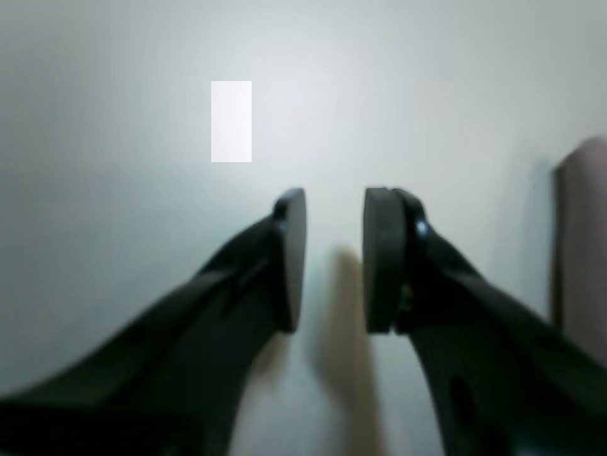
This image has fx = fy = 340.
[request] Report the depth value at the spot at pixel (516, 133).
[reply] 15.8cm
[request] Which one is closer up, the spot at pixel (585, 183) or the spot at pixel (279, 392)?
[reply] The spot at pixel (279, 392)
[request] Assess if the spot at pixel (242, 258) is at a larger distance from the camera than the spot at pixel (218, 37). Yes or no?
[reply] No
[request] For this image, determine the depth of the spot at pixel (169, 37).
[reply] 14.4cm
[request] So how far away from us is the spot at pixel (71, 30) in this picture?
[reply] 13.9cm
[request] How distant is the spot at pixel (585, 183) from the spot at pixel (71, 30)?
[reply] 23.3cm
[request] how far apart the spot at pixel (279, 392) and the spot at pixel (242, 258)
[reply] 6.4cm
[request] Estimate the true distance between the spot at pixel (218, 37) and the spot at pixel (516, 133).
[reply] 14.3cm
